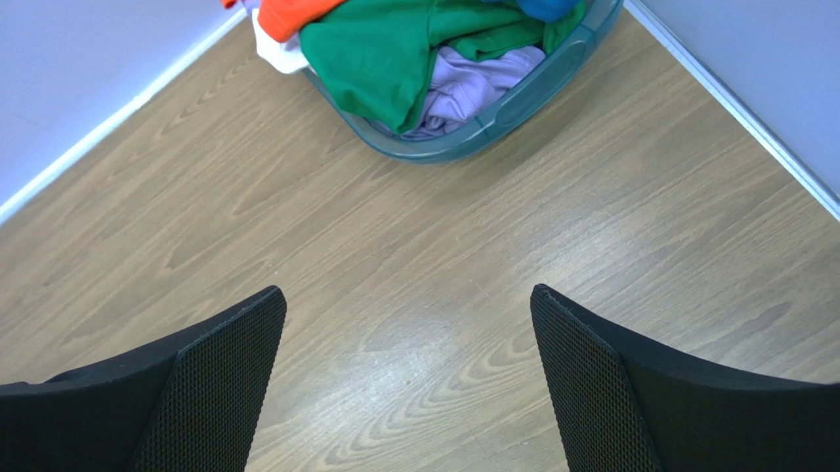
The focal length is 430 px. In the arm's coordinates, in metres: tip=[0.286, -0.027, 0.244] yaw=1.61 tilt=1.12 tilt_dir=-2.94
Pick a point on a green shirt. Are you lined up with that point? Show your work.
Green shirt: at (380, 54)
Where the gripper would land if lowered vertically: (508, 320)
Gap right in the image: about -0.064 m
Gap up in the image: about 0.190 m
Image right, in the arm's axes = (cos(yaw), sin(yaw)) = (cos(1.61), sin(1.61)) = (-0.039, 0.999)
Image up, in the arm's axes = (-sin(yaw), cos(yaw)) = (-0.999, -0.039)
Move = gap right * image right + gap up * image up = -0.064 * (-0.039, 0.999) + 0.190 * (-0.999, -0.039) = (-0.187, -0.071) m
Target = tip + move = (0.286, -0.027) + (-0.187, -0.071) = (0.099, -0.098) m
Distance to move = sqrt((-0.187)^2 + (-0.071)^2) = 0.200 m
Lined up (within 0.02 m)? 0.200 >= 0.02, so no
